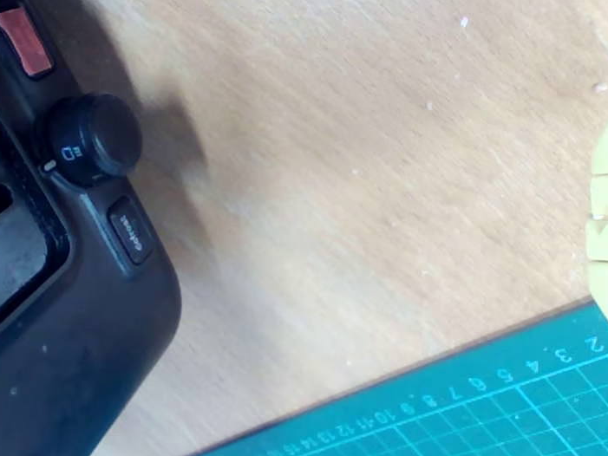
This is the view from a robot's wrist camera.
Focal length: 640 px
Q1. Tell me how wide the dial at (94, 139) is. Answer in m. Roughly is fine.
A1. 0.04 m.

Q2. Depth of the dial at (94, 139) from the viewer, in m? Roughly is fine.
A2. 0.25 m.

